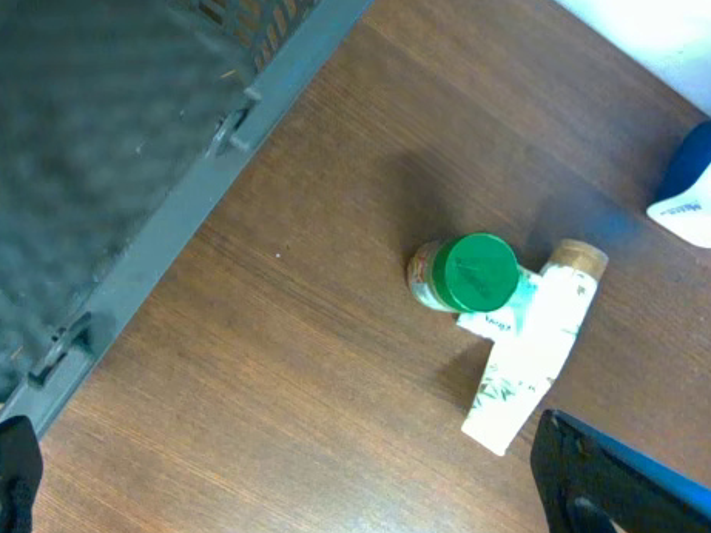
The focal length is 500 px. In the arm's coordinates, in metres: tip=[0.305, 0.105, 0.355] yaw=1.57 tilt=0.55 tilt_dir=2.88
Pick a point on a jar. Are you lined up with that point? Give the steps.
Jar: at (465, 271)
Going straight down, the gripper lands at: (225, 328)
Gap right in the picture: about 0.190 m
Gap up in the picture: about 0.051 m
Picture right, in the arm's axes = (cos(yaw), sin(yaw)) = (cos(1.57), sin(1.57)) = (0.001, 1.000)
Picture up, in the arm's axes = (-sin(yaw), cos(yaw)) = (-1.000, 0.001)
Move = gap right * picture right + gap up * picture up = 0.190 * (0.001, 1.000) + 0.051 * (-1.000, 0.001) = (-0.051, 0.190) m
New position = tip + move = (0.305, 0.105) + (-0.051, 0.190) = (0.254, 0.295) m
Length of the move = sqrt((-0.051)^2 + 0.190^2) = 0.197 m
Lined up (within 0.02 m)? 0.197 >= 0.02, so no
